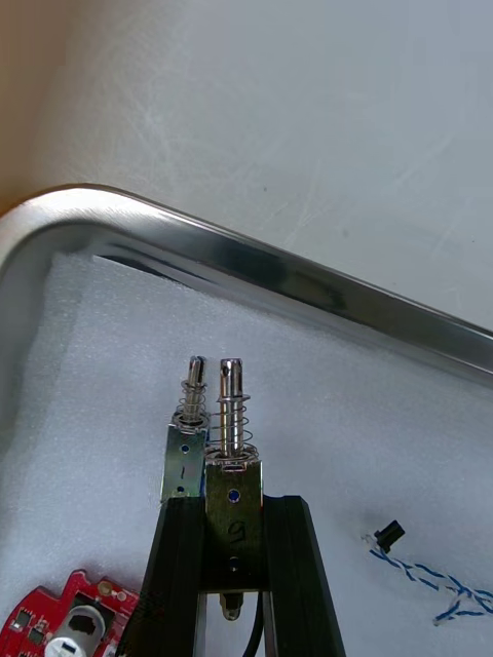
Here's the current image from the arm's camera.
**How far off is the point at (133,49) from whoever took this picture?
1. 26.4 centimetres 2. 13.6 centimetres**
2

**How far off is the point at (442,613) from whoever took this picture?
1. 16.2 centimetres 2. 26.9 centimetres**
1

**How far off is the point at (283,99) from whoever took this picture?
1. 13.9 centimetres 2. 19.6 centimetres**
1

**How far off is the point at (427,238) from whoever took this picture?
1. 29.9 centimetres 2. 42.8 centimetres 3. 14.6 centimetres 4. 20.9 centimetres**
3

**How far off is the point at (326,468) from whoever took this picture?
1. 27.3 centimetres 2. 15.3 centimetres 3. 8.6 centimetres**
2

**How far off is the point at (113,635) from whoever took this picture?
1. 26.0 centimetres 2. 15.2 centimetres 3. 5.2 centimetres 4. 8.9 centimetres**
2

